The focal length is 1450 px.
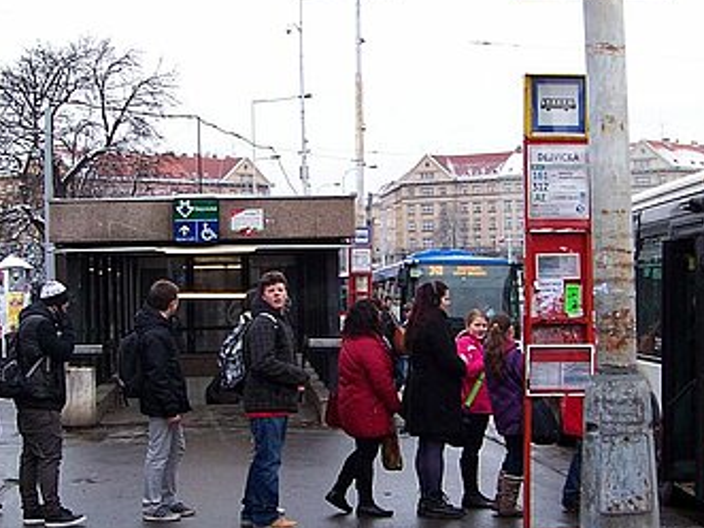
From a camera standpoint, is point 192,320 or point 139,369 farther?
point 192,320

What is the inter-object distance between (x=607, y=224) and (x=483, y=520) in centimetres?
323

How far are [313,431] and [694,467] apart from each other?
7.63 meters

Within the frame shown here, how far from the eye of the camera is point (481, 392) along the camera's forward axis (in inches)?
450

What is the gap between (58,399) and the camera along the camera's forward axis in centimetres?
1072

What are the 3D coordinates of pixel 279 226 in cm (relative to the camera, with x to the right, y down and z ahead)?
(-103, -53, 2076)

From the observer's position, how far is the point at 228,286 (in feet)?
78.3

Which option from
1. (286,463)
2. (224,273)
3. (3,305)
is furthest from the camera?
(3,305)

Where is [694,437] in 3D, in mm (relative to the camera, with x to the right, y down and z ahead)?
(2771, 1403, 11646)

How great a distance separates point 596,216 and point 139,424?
38.8ft

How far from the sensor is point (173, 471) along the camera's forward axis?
11145 millimetres

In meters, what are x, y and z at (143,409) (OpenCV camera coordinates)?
(-1.58, 1.11, 11.08)

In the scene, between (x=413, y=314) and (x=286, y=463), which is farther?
(x=286, y=463)

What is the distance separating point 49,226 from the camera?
20.6 meters

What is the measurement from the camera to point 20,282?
32.4 m

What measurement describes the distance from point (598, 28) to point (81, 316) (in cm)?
1433

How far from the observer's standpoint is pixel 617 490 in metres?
8.60

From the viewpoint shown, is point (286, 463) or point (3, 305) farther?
point (3, 305)

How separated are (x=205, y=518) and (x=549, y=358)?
3.10 m

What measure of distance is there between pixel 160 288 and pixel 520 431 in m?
2.96

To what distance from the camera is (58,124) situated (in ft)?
180

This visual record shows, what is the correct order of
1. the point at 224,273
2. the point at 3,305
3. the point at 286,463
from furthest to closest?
the point at 3,305 > the point at 224,273 > the point at 286,463

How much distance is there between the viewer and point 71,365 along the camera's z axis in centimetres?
2016
